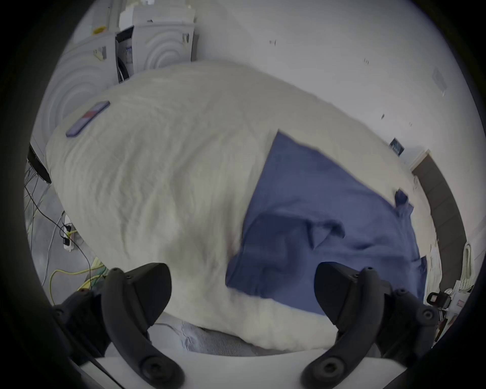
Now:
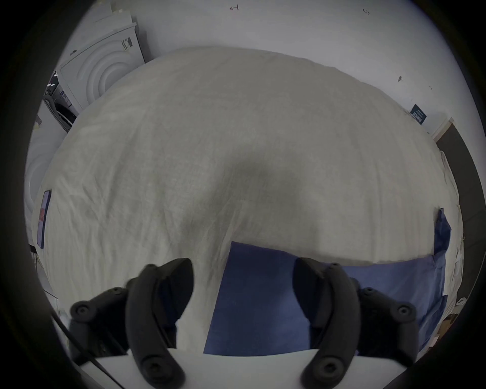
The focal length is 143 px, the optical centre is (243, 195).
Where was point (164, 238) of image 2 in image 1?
[246, 126]
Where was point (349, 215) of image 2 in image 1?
[323, 148]
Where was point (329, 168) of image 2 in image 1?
[314, 133]
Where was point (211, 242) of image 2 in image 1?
[268, 133]
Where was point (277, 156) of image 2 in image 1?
[291, 122]
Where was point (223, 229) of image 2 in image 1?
[273, 131]
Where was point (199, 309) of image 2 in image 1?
[262, 150]
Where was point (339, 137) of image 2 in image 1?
[320, 128]
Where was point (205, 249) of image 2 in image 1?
[266, 133]
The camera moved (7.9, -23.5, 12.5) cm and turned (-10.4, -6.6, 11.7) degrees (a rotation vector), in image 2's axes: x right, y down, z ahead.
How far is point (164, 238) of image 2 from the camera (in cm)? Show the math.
Match in image 1: (246, 126)
Lens distortion: too large to triangulate
Depth by eye ≈ 12.3 cm
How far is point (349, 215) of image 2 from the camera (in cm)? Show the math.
Match in image 1: (323, 148)
Lens distortion: too large to triangulate
Depth by eye ≈ 13.4 cm
